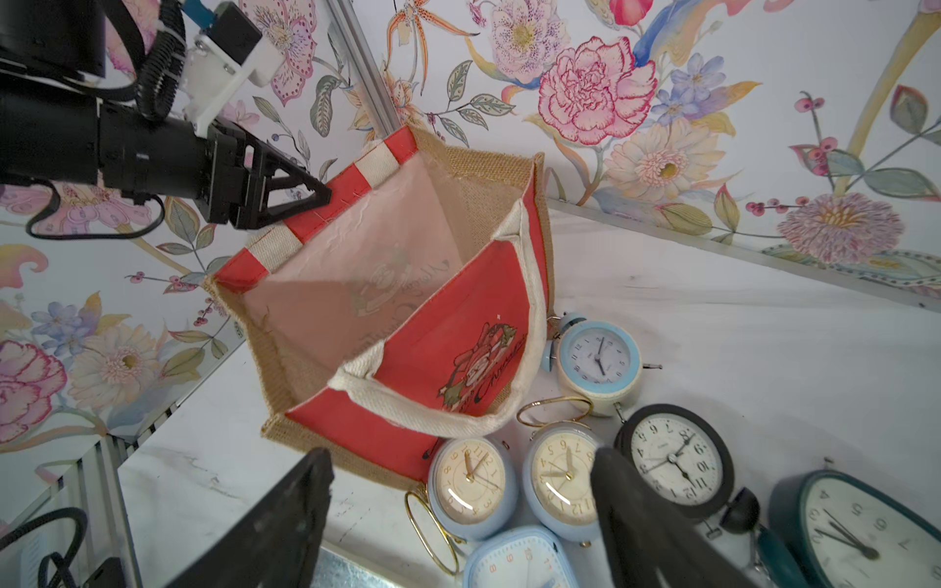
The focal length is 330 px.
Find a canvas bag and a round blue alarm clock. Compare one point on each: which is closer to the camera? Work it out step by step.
Canvas bag: at (442, 305), depth ≈ 21.2 cm
Round blue alarm clock: at (596, 354), depth ≈ 34.1 cm
Depths: 21.2 < 34.1
Closer: canvas bag
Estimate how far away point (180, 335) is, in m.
0.58
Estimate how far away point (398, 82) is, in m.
0.63
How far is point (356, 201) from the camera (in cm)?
34.2
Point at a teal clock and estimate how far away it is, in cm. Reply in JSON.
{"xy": [818, 521], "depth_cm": 23.1}
